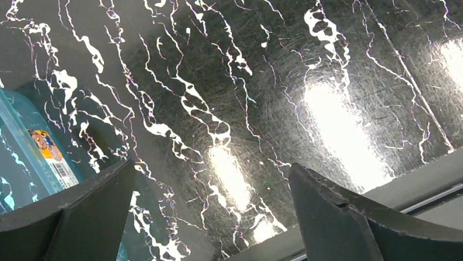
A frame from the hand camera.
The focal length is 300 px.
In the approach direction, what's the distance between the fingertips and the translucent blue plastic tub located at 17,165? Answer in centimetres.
14.6 cm

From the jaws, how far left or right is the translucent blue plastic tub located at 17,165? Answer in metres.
Left 0.273 m

